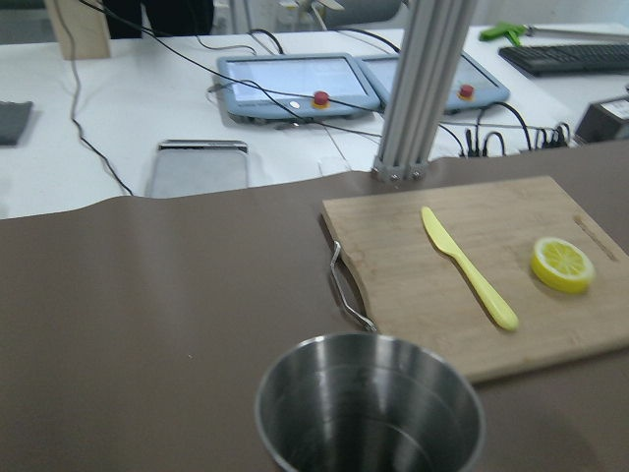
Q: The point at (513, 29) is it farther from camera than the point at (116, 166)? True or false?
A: true
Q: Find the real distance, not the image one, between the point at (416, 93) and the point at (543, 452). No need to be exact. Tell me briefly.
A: approx 372 mm
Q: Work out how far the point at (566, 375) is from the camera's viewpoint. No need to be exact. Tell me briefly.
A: It's roughly 424 mm from the lens.
